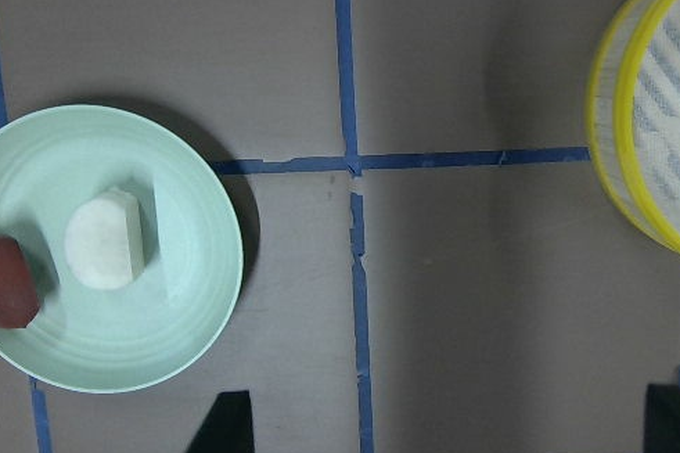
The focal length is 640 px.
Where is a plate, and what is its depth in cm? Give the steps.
Pixel: (128, 338)
Edges: (95, 105), (95, 391)
Size in the image = 391 - 105 = 286 px
Physical size ≈ 20.2 cm
Depth = focal length * physical size / size in the image = 640 * 20.2 / 286 = 45.2 cm
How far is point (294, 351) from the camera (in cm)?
47.5
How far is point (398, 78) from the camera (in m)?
0.447
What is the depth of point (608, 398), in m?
0.487
